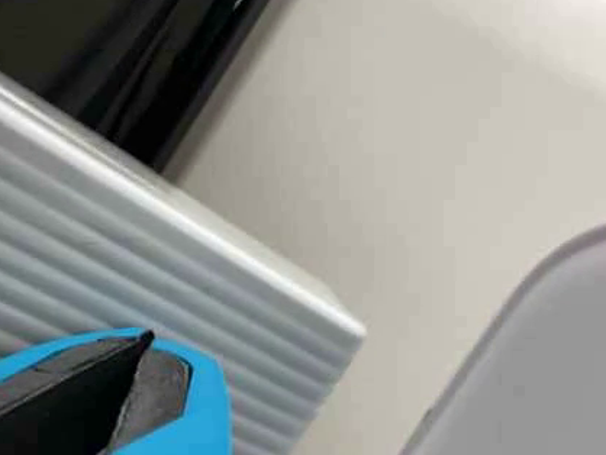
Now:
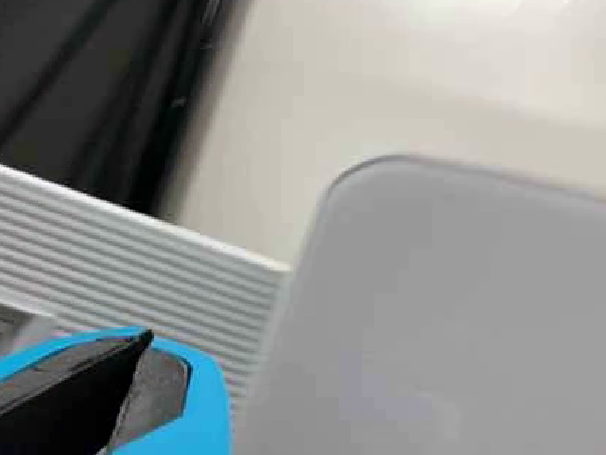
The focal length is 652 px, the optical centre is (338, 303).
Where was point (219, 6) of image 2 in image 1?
out of view
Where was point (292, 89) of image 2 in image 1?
[371, 29]
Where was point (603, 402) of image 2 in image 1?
out of view
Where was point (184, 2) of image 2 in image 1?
out of view
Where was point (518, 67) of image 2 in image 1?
out of view
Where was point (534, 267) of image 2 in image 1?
out of view
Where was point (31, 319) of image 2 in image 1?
out of view
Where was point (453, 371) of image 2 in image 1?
out of view
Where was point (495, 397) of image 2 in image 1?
out of view
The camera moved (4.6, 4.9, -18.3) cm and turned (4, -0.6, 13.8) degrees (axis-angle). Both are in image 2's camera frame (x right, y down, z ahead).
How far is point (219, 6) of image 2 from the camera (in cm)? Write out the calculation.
Match in image 1: out of view, so can't triangulate
Estimated depth ≈ 112.6 cm
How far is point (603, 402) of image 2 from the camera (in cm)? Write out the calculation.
Match in image 1: out of view, so can't triangulate
Estimated depth ≈ 28.5 cm
